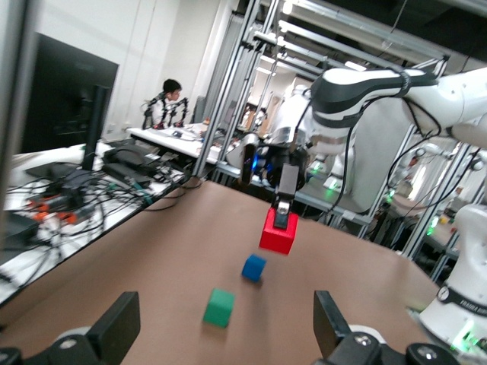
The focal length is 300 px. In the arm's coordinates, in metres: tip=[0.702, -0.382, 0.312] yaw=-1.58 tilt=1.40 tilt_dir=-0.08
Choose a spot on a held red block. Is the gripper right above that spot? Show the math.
Held red block: at (279, 233)
Going straight down, the gripper lands: below the image
Offset right in the image ≈ 0.115 m
Offset up in the image ≈ 0.370 m
Image right, in the arm's axes = (cos(yaw), sin(yaw)) = (cos(-1.58), sin(-1.58)) = (-0.009, -1.000)
Image up, in the arm's axes = (-sin(yaw), cos(yaw)) = (1.000, -0.009)
Move = offset right × image right + offset up × image up = 0.115 × (-0.009, -1.000) + 0.370 × (1.000, -0.009) = (0.369, -0.118) m
New position = tip + move = (0.702, -0.382) + (0.369, -0.118) = (1.071, -0.500) m
Distance to move = √(0.369² + (-0.118)²) = 0.387 m
Lined up (within 0.02 m)? 0.387 ≥ 0.02, so no
